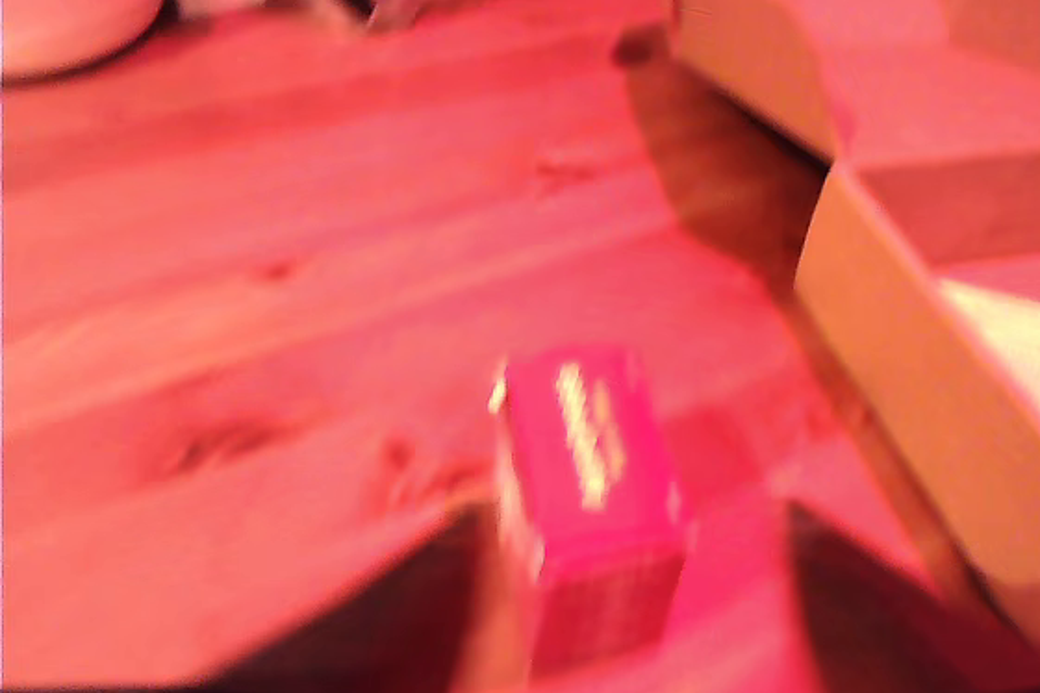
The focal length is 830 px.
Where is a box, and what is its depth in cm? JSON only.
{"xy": [596, 527], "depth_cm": 21.2}
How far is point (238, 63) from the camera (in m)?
0.475
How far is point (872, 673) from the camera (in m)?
0.091
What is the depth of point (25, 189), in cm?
38.3
